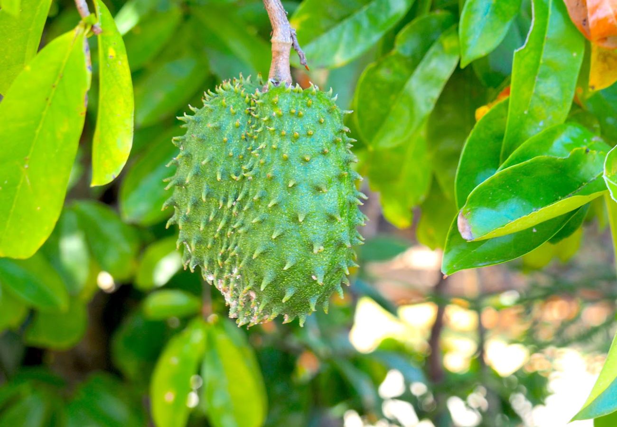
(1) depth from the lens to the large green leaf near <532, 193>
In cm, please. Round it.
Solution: 60 cm, roughly.
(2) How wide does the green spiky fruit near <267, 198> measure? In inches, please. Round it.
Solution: Close to 5 in.
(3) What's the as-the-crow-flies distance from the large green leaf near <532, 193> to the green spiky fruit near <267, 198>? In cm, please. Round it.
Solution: Roughly 17 cm.
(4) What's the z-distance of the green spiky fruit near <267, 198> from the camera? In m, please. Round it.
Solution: That's 0.62 m.
